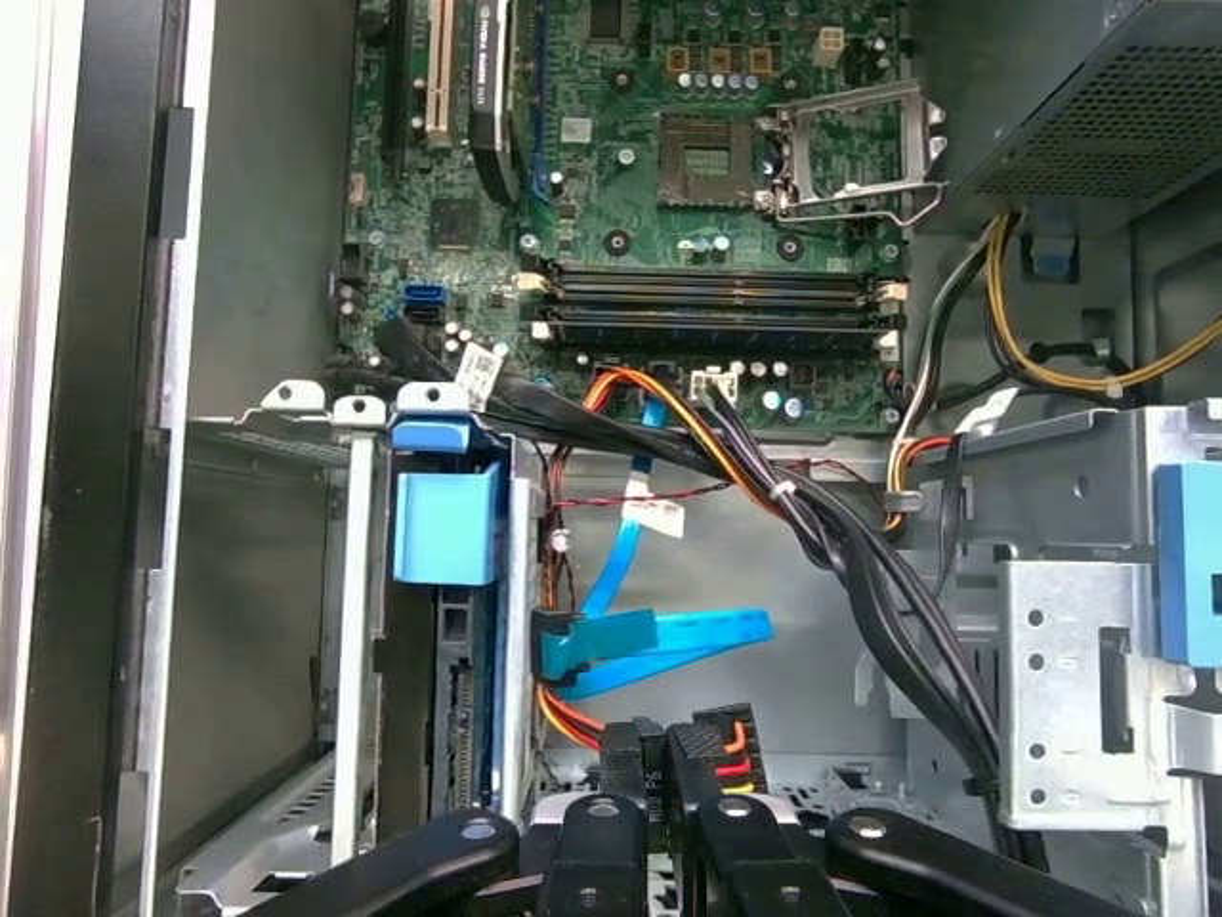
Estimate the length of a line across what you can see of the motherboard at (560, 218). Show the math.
Real size ≈ 23.4 cm
Edges: (346, 218), (886, 218)
Size in the image = 886 − 346 = 540 px
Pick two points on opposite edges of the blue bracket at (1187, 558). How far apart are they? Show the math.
Real size ≈ 4.4 cm
Edges: (1187, 463), (1187, 663)
Size in the image = 663 − 463 = 200 px
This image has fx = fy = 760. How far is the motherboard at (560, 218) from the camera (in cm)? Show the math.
Depth = focal length × real size ÷ size in the image = 760 × 23.4 ÷ 540 = 32.9 cm
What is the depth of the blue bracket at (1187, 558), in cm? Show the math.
Depth = focal length × real size ÷ size in the image = 760 × 4.4 ÷ 200 = 16.7 cm
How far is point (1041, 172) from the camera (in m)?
0.283
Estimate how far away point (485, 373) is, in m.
0.252
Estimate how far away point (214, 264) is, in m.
0.211
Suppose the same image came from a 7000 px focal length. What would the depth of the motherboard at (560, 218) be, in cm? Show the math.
Depth = focal length × real size ÷ size in the image = 7000 × 23.4 ÷ 540 = 303.3 cm
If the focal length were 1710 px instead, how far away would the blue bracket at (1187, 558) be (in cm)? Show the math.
Depth = focal length × real size ÷ size in the image = 1710 × 4.4 ÷ 200 = 37.6 cm
